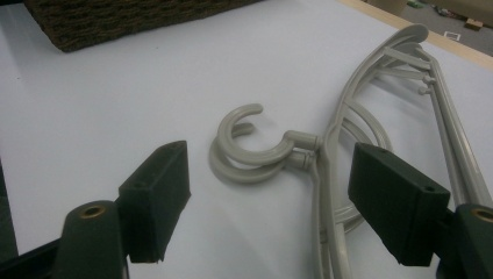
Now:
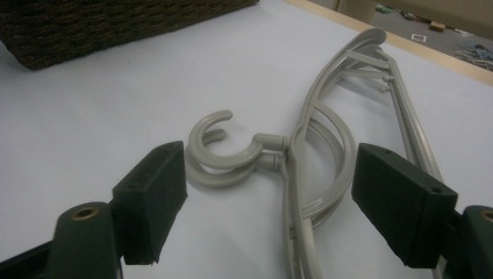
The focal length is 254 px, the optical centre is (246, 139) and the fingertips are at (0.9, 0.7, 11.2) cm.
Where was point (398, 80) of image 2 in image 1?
[440, 83]
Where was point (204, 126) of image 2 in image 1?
[233, 118]
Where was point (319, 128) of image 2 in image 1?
[352, 129]
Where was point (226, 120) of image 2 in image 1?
[256, 114]
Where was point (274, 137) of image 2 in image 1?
[307, 136]
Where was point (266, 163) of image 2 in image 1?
[296, 162]
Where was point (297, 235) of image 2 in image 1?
[328, 239]
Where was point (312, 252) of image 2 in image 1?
[344, 259]
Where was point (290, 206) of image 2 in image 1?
[320, 208]
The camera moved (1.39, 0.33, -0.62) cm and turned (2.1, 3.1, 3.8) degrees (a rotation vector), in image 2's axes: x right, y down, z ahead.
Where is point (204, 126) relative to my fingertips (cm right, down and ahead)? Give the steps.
Same point in image 1: (233, 118)
Lens distortion: small, but the shift is too small to rely on once the turn is undone
Estimated depth ≈ 22.2 cm
Right of the camera = (x − centre x) × depth / focal length = (204 − 246) × 22.2 / 254 = -3.7 cm
Down from the camera = (y − centre y) × depth / focal length = (126 − 139) × 22.2 / 254 = -1.1 cm
Offset = (right, down, depth) − fingertips = (-3.7, -1.1, 22.2) − (0.9, 0.7, 11.2) = (-4.6, -1.8, 11.0) cm
Between the fingers? no
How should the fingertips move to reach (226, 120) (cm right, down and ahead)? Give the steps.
Same point in image 1: (256, 114)
Lens distortion: small
With the camera's turn undone = (256, 114) rotated by (-2.1, -3.1, -3.8) degrees = (241, 123)
Shift in x = 241 − 226 = 15 px
Pixels from centre = 241 − 246 = -5 px
Depth = (focal length × move right − pixels from centre × move ahead) / shift = (254 × 1.39 − (-5) × (-0.62)) / 15 = (353.06 − 3.1) / 15 = 349.96 / 15 = 23.3 cm
Right of the camera = (x − centre x) × depth / focal length = (226 − 246) × 23.3 / 254 = -1.8 cm
Down from the camera = (y − centre y) × depth / focal length = (120 − 139) × 23.3 / 254 = -1.7 cm
Offset = (right, down, depth) − fingertips = (-1.8, -1.7, 23.3) − (0.9, 0.7, 11.2) = (-2.7, -2.4, 12.1) cm
Between the fingers? no
